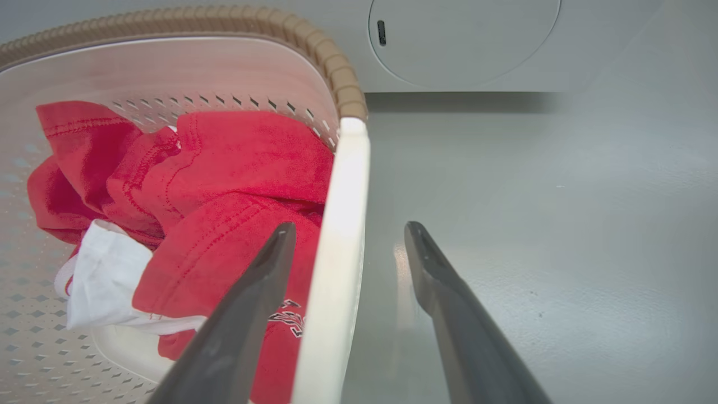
Q1. Work out how far the spot at (x=591, y=275) is from the camera's viewpoint. Tell me briefly.
A1. Estimated at 18.8 centimeters.

Q2. How far away from the viewer does the spot at (x=382, y=380) sit? Tell me briefly.
A2. It's roughly 16.2 centimeters from the lens.

Q3. depth of the spot at (x=618, y=42)
Tell me briefly.
A3. Roughly 18.7 centimeters from the viewpoint.

Q4. Is the spot at (x=561, y=59) out past 9 centimeters from the camera? Return a boolean.
A4. true

Q5. Say how much deeper the spot at (x=516, y=163) sits than the spot at (x=620, y=346). Tell me briefly.
A5. Just about 6.3 centimeters.

Q6. depth of the spot at (x=563, y=157)
Tell me briefly.
A6. Close to 22.0 centimeters.

